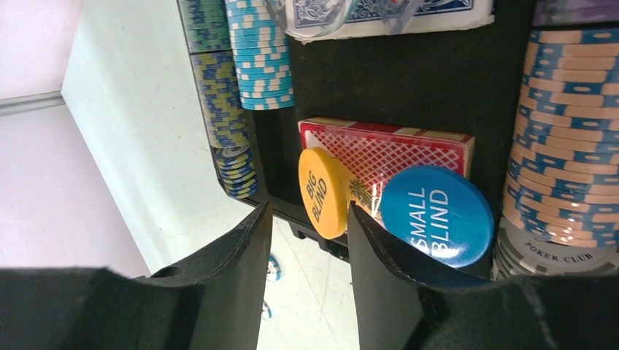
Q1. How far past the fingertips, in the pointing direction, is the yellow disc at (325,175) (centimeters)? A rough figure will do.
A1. 2

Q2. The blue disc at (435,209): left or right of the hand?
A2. right

